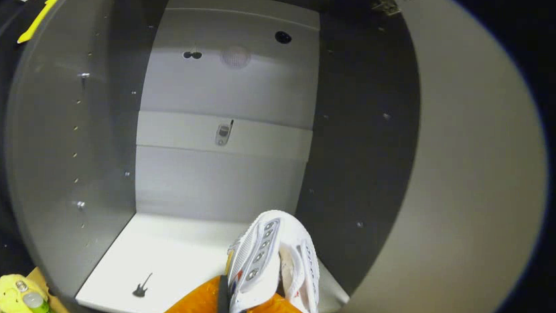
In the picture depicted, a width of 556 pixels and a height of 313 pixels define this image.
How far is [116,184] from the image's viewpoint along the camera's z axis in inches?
10.56

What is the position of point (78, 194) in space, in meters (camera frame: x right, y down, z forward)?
(-0.209, 0.040, 0.158)

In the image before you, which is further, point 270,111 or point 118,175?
point 270,111

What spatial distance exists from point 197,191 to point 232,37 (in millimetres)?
370

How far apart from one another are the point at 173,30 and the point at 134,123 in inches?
9.43

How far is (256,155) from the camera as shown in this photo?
426 millimetres

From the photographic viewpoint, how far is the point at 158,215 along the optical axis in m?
0.373

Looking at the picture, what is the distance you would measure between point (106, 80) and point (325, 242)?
0.424 meters

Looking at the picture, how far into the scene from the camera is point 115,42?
19.0cm

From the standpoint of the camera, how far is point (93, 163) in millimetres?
194

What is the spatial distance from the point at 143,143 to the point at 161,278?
27.7 centimetres

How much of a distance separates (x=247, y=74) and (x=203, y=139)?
6.69 inches

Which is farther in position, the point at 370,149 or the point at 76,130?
the point at 370,149

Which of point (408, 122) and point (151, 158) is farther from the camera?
point (151, 158)

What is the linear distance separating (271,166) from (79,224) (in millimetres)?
352

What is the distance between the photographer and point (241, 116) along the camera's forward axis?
40.9 centimetres

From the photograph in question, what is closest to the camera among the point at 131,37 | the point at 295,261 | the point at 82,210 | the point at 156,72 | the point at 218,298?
the point at 218,298

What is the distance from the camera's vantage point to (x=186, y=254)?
0.269m

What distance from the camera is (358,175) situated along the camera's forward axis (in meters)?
0.297

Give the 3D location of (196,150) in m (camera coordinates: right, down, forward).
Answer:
(-0.150, -0.015, 0.388)

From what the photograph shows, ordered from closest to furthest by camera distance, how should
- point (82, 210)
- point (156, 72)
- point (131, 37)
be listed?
point (82, 210), point (131, 37), point (156, 72)

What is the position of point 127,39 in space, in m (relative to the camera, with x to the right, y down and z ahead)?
(-0.200, -0.210, 0.222)

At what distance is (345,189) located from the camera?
320 mm
